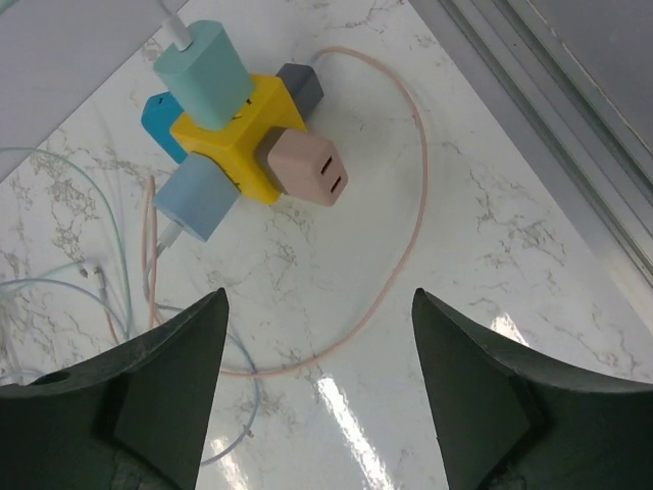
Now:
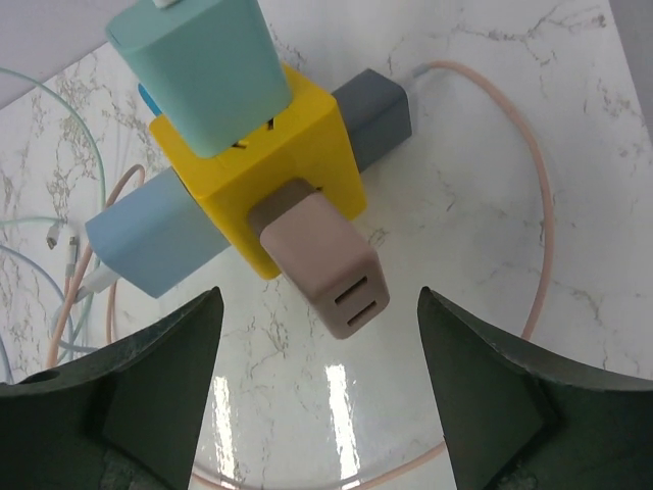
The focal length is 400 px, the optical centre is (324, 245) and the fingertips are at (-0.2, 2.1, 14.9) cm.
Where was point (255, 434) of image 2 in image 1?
[296, 324]
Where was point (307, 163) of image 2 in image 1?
[276, 117]
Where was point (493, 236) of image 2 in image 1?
[391, 134]
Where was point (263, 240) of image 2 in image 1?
[270, 160]
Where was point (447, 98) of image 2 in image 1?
[337, 68]
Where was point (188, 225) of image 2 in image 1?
[216, 182]
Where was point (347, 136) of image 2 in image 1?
[291, 98]
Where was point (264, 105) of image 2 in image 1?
[243, 91]
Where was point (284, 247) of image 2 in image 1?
[284, 157]
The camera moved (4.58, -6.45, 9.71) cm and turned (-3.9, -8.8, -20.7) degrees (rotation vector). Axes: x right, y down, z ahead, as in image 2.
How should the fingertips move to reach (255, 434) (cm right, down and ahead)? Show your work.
In image 1: (296, 324)
Lens distortion: small
Corrected for the turn = (296, 324) rotated by (3.9, 8.8, 20.7) degrees = (335, 293)
Disparity in y = 293 - 434 = -141 px
Pixels from centre = 293 - 245 = 48 px
Depth = (focal length * move down - pixels from centre * move ahead) / disparity = (400 * (-6.45) - 48 * 9.71) / (-141) = (-2580 - 466.08) / (-141) = -3046.08 / (-141) = 21.6 cm
Right of the camera = (x - centre x) * depth / focal length = (255 - 324) * 21.6 / 400 = -3.7 cm
Down from the camera = (y - centre y) * depth / focal length = (434 - 245) * 21.6 / 400 = 10.2 cm
From the fingertips = (right, down, depth) - fingertips = (-3.7, 10.2, 21.6) - (-0.2, 2.1, 14.9) = (-3.5, 8.1, 6.7) cm
Between the fingers? no
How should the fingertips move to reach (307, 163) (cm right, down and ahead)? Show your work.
In image 1: (276, 117)
Lens distortion: small
Corrected for the turn = (276, 117) rotated by (3.9, 8.8, 20.7) degrees = (391, 89)
Disparity in x = 391 - 307 = 84 px
Pixels from centre = 391 - 324 = 67 px
Depth = (focal length * move right - pixels from centre * move ahead) / disparity = (400 * 4.58 - 67 * 9.71) / 84 = (1832 - 650.57) / 84 = 1181.43 / 84 = 14.1 cm
Right of the camera = (x - centre x) * depth / focal length = (307 - 324) * 14.1 / 400 = -0.6 cm
Down from the camera = (y - centre y) * depth / focal length = (163 - 245) * 14.1 / 400 = -2.9 cm
From the fingertips = (right, down, depth) - fingertips = (-0.6, -2.9, 14.1) - (-0.2, 2.1, 14.9) = (-0.4, -5.0, -0.8) cm
Between the fingers? no
